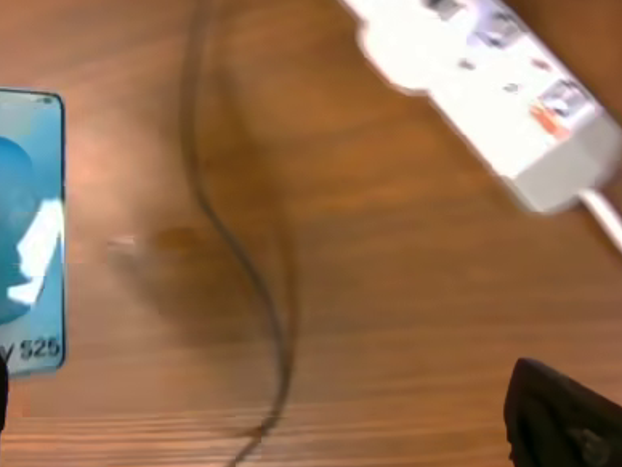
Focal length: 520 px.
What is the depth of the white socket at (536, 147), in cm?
28.9
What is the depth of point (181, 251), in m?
0.391
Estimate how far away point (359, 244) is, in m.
0.354
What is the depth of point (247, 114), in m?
0.377
